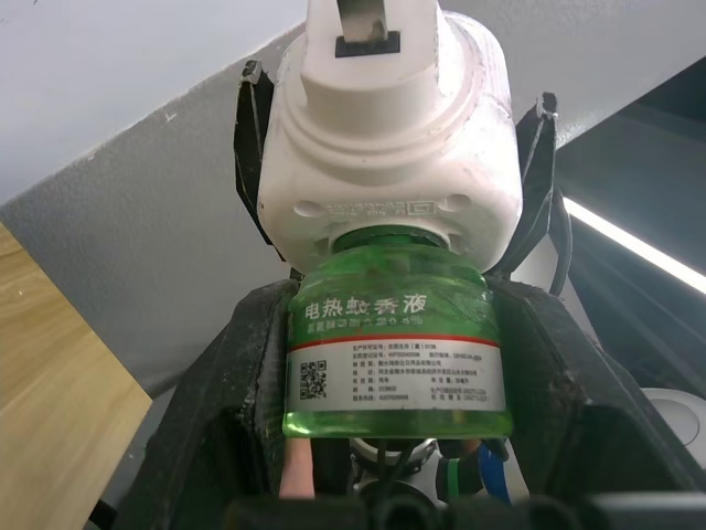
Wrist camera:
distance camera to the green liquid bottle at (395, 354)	6.9 cm
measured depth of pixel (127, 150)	58.1 cm
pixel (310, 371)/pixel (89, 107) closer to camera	Pixel (310, 371)
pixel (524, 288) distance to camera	8.3 cm
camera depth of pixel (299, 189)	8.1 cm
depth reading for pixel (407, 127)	7.2 cm
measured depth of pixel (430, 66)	6.7 cm
